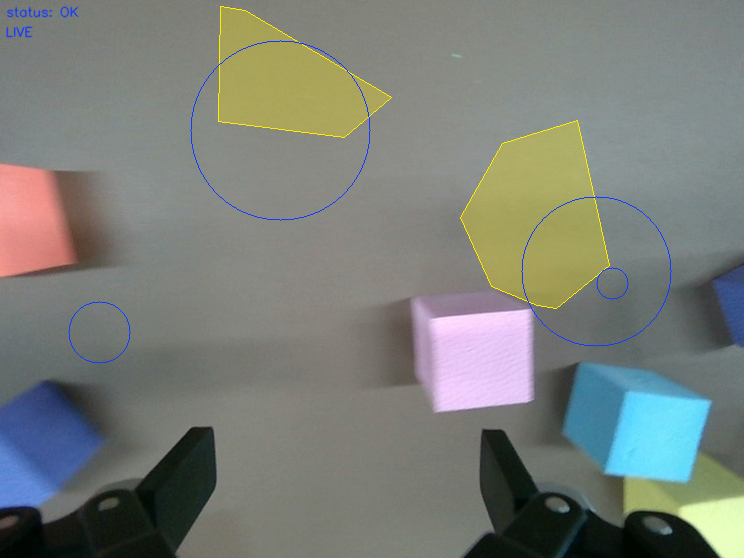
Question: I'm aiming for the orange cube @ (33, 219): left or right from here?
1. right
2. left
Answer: 2.

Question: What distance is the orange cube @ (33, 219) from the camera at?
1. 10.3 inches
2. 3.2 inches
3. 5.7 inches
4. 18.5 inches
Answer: 1.

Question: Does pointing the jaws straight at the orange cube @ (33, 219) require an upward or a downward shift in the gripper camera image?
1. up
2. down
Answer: 1.

